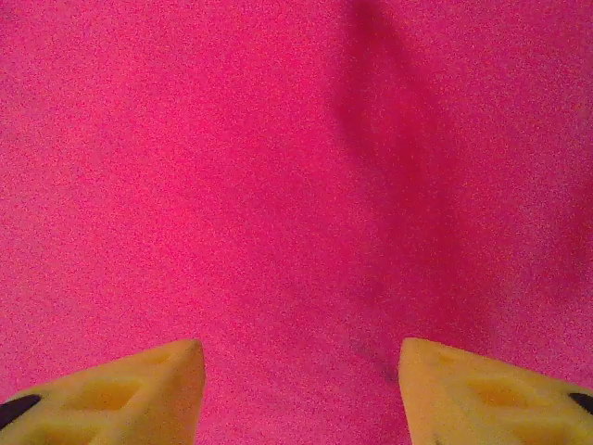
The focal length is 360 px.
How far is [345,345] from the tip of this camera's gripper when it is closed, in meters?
0.04

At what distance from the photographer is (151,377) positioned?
2.74 inches

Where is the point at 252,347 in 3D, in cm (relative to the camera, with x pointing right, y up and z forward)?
(-1.9, -5.0, 14.2)

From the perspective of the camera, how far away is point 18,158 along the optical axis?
0.533 ft

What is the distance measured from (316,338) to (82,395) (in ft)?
0.27

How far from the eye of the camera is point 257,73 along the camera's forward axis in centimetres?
11.8

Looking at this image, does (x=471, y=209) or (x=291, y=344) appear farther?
(x=291, y=344)

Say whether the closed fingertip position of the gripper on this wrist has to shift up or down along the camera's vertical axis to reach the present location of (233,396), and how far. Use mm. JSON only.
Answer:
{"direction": "down", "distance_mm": 40}

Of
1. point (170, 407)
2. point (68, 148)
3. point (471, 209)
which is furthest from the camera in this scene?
point (68, 148)

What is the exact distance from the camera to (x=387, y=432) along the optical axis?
5.24 inches

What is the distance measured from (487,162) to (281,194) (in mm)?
64

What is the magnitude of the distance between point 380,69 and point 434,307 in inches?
2.96

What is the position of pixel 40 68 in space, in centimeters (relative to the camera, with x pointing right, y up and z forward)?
(-10.6, 6.2, 14.7)

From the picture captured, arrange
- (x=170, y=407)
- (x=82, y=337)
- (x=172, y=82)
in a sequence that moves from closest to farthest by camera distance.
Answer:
(x=170, y=407), (x=172, y=82), (x=82, y=337)

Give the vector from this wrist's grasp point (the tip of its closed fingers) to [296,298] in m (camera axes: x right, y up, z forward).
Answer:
(-0.002, 0.007, 0.037)

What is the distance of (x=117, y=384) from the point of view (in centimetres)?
7.0

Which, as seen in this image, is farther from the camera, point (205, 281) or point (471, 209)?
point (205, 281)

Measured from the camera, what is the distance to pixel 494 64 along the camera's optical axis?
96 mm

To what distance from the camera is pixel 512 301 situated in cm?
10.8

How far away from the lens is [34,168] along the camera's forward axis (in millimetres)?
161

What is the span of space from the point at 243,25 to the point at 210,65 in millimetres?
17

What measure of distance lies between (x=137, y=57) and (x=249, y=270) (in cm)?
8.8

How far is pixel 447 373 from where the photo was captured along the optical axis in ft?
0.23

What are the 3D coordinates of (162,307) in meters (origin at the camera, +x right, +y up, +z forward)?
(-0.059, -0.038, 0.154)

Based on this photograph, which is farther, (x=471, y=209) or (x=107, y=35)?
(x=107, y=35)

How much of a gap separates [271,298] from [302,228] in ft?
0.10

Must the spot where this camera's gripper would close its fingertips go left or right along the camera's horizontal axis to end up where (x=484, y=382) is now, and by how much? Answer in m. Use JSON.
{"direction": "right", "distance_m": 0.036}
